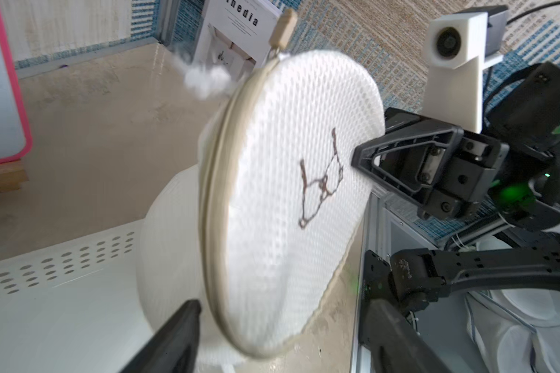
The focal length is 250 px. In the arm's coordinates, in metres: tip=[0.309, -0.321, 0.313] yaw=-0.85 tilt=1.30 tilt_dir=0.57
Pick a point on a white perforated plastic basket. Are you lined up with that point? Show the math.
White perforated plastic basket: at (49, 326)
Where the gripper would land if lowered vertically: (256, 333)
Offset right in the picture ≈ -0.135 m
Offset up in the picture ≈ 0.047 m
Picture right, in the arm's axes = (cos(yaw), sin(yaw)) = (cos(-0.85), sin(-0.85)) = (0.660, -0.751)
Picture up, in the arm's axes = (-sin(yaw), cos(yaw)) = (0.751, 0.660)
Move = offset right × picture right + offset up × picture up = -0.135 × (0.660, -0.751) + 0.047 × (0.751, 0.660) = (-0.054, 0.132) m
New position = tip + move = (0.309, -0.321) + (-0.054, 0.132) = (0.255, -0.189) m
Length of the move = √((-0.054)² + 0.132²) = 0.143 m
Lined up (within 0.02 m)? 0.143 ≥ 0.02, so no
